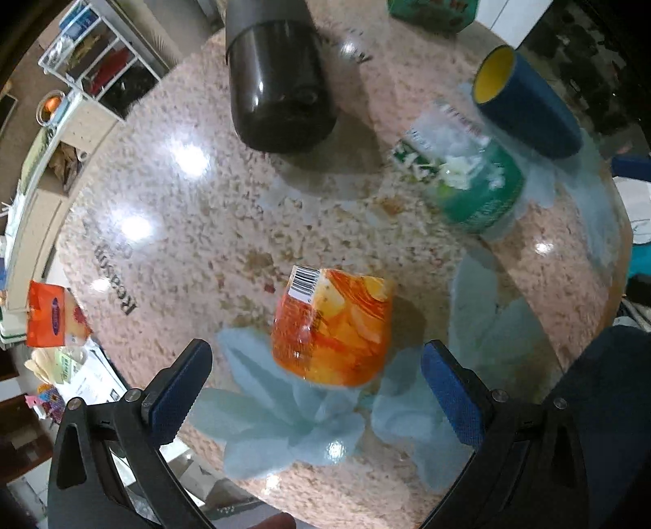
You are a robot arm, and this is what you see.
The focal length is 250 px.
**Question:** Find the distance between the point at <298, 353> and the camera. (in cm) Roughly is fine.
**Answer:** 11 centimetres

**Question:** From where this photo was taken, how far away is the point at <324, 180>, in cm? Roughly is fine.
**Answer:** 17 centimetres

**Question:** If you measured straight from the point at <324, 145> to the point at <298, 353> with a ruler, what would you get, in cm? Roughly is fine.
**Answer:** 15 centimetres

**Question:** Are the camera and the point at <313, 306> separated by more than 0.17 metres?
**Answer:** no

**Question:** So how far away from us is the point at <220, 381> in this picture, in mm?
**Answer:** 177 millimetres

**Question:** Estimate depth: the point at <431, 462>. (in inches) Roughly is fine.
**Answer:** 7 inches

